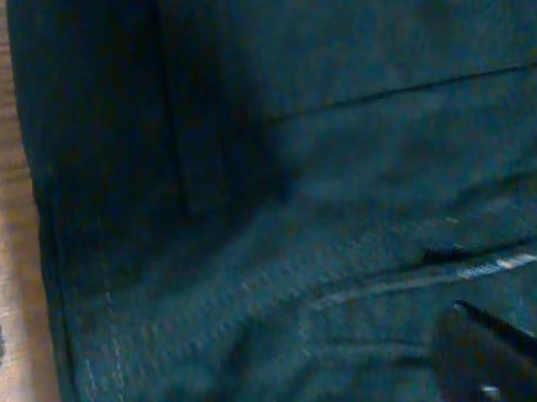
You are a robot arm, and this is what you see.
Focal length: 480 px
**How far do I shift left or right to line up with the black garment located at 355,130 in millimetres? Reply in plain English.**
For the black garment located at 355,130: 44 mm to the right.

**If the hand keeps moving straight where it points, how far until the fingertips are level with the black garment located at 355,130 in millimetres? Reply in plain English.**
Around 68 mm forward.

